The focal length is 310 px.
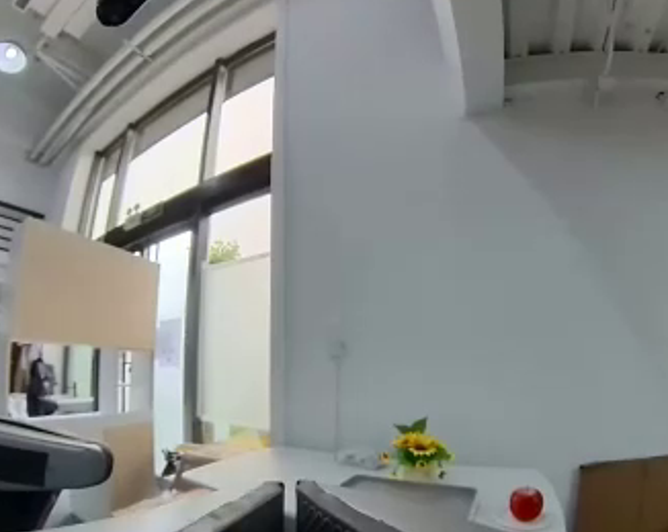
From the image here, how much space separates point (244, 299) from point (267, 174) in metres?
0.953

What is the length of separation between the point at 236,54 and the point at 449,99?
9.120 ft

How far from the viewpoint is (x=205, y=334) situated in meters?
2.214

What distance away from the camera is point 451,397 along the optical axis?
1.204 m

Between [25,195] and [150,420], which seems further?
[25,195]

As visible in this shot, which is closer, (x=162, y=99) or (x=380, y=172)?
(x=380, y=172)

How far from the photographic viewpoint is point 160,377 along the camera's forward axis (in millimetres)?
2252

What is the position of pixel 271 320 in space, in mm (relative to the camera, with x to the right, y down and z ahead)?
(-331, 285, 1606)

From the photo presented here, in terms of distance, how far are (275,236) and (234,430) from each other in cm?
137.4

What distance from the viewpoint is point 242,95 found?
9.633ft

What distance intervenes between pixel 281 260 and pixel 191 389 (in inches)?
50.59

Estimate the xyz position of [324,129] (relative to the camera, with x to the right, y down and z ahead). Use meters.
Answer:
(-0.043, -0.837, 1.892)

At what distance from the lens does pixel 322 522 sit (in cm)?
7.5

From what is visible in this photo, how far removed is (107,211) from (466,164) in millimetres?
3909

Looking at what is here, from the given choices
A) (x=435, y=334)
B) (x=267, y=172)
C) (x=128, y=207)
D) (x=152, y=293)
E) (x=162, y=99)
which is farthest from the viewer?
(x=162, y=99)

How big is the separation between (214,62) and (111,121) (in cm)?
176.7

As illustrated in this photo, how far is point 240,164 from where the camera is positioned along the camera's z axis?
244.9cm

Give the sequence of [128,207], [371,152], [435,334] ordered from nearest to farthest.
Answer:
1. [435,334]
2. [371,152]
3. [128,207]

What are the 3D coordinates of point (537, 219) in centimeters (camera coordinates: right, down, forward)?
(90.2, -23.2, 130.3)

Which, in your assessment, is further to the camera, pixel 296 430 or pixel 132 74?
pixel 132 74

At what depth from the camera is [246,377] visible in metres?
1.951

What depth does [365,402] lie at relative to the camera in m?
1.327

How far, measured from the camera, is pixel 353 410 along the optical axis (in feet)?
4.369
